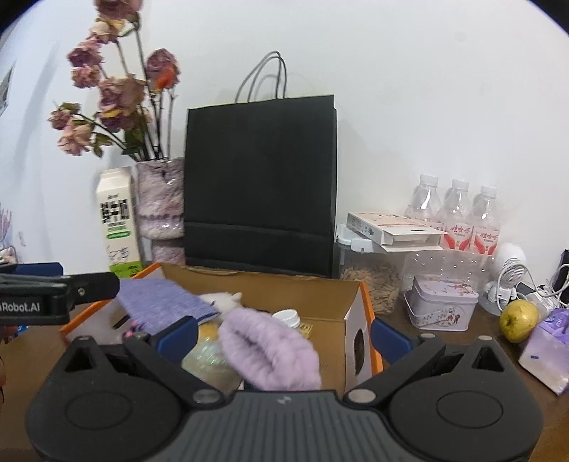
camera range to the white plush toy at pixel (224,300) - 14 inches
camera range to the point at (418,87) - 14 inches
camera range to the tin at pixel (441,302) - 13 inches
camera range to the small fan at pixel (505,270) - 14 inches
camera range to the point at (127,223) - 17 inches
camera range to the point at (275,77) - 17 inches
